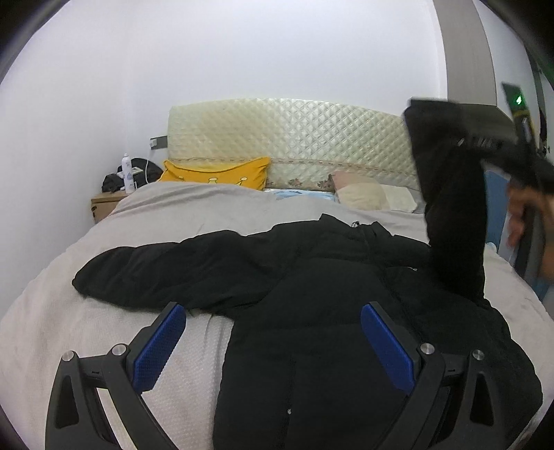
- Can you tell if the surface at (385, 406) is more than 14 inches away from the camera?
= no
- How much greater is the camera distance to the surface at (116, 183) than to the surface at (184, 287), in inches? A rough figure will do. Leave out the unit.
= 26
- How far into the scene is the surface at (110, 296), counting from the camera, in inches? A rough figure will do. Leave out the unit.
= 13
